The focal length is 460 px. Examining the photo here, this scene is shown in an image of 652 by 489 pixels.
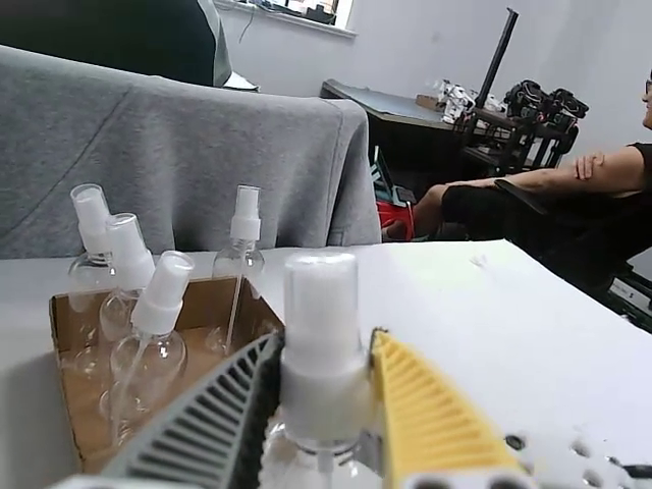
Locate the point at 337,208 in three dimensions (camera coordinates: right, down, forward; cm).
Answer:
(1.6, -5.6, 67.0)

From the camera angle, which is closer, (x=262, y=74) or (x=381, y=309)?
(x=381, y=309)

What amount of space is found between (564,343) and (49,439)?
0.562 m

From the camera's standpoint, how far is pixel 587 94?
2.745 m

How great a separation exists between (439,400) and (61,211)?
495mm

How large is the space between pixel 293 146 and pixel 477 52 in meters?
2.852

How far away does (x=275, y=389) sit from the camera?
0.112 meters

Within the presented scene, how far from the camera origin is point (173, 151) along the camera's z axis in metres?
0.497

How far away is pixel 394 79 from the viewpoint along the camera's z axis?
2890mm

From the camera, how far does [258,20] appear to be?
2492 millimetres

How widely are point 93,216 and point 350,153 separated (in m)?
0.380

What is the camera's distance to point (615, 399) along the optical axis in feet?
1.664

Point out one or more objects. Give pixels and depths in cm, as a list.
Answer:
- box (71,306): 36.8 cm

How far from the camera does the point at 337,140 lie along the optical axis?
596mm

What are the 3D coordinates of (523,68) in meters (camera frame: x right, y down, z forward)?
(1.315, -1.193, 3.094)

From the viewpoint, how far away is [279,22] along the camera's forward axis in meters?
2.525

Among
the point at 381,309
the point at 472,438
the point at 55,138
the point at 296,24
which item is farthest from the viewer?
the point at 296,24
